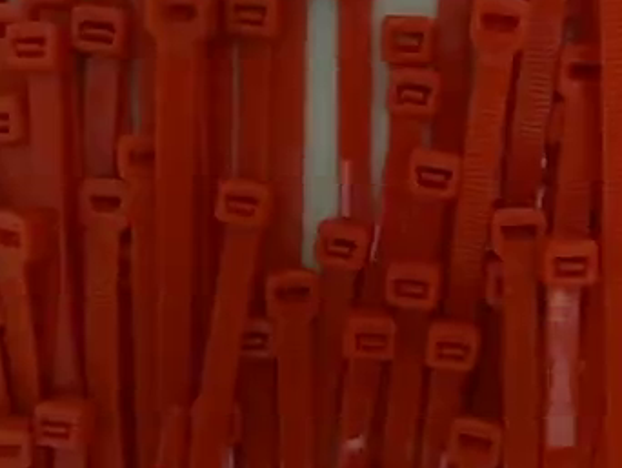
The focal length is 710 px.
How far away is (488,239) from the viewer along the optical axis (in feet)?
0.400

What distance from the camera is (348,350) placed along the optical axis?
0.127 m

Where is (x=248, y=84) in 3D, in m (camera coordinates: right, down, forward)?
(-0.011, -0.026, 0.129)

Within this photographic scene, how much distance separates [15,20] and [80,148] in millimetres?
24

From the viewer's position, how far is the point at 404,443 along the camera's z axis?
128mm

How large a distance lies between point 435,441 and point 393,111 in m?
0.060

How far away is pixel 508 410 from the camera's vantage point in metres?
0.121

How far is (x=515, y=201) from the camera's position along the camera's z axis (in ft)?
0.396

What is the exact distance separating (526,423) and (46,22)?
10.6cm

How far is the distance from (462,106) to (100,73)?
0.063 metres

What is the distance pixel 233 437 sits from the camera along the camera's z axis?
13.3cm

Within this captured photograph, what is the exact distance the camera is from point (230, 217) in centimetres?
12.7

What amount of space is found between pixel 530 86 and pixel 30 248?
88 mm

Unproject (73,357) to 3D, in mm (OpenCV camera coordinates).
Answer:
(-41, 22, 133)

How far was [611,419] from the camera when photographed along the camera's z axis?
116 mm

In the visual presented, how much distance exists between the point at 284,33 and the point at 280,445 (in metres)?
0.074

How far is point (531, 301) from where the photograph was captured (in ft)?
0.389

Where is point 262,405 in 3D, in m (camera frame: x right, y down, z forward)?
(-0.008, 0.031, 0.132)
